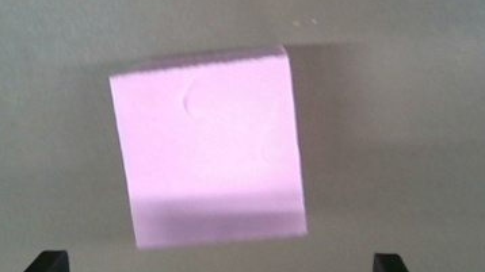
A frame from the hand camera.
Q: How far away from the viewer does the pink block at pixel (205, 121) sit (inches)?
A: 7.0
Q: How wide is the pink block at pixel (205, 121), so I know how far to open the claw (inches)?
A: 2.3
